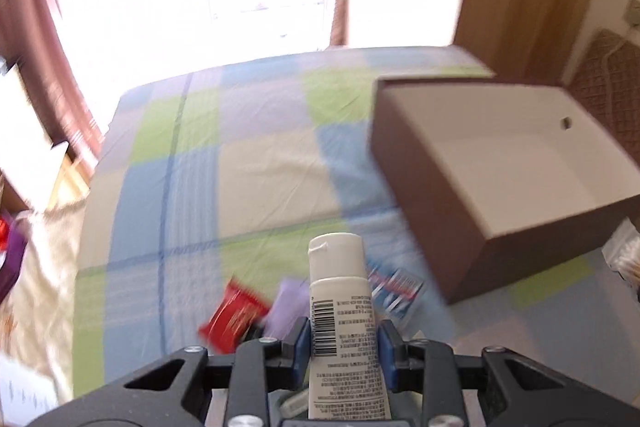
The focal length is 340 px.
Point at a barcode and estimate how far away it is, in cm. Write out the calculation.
Position in the image: (324, 314)
Edge pixels: (323, 301), (325, 355)
Size in the image = √((325 - 323)² + (355 - 301)²) = 54 px
True size ≈ 2.4 cm
Distance from the camera = focal length · true size / size in the image = 340 · 2.4 / 54 = 15.1 cm
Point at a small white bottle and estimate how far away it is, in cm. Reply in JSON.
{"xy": [347, 380], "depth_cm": 13.4}
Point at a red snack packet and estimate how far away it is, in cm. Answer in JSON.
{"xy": [239, 307], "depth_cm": 29.2}
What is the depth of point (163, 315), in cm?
31.4
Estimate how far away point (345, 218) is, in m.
0.401
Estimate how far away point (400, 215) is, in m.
0.409
